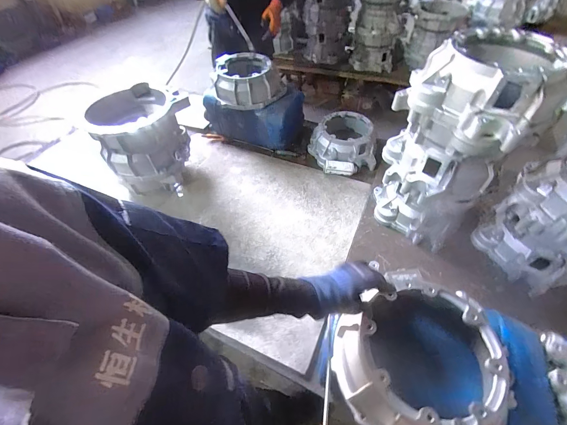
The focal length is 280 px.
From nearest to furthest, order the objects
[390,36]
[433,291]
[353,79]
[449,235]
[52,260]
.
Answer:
[52,260]
[433,291]
[449,235]
[390,36]
[353,79]

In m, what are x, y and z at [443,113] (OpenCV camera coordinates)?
(0.384, -0.238, 0.643)

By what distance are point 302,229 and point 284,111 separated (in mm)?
593

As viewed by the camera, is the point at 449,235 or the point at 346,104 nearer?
the point at 449,235

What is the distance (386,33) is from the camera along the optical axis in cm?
177.7

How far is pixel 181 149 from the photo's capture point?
3.888 ft

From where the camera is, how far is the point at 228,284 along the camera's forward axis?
39.3cm

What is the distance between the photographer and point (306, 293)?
44.6 centimetres

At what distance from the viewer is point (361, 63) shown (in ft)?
6.547

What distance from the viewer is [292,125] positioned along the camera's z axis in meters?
1.382

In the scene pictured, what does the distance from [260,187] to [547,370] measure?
103.4cm

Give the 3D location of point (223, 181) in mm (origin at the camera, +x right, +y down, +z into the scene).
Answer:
(-272, -142, 1276)

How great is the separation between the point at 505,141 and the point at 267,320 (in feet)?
2.576

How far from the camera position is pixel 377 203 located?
3.604ft

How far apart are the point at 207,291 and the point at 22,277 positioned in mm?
248

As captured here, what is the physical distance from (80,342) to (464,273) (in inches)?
42.64

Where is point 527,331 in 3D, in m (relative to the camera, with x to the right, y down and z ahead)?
(0.562, 0.273, 0.619)

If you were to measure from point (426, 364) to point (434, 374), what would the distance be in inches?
0.98

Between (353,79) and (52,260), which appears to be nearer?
(52,260)

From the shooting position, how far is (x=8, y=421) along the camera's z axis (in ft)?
0.358

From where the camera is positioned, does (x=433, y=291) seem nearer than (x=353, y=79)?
Yes

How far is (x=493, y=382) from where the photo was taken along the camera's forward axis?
45.7 centimetres

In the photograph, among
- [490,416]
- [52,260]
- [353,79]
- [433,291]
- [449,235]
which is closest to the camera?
[52,260]
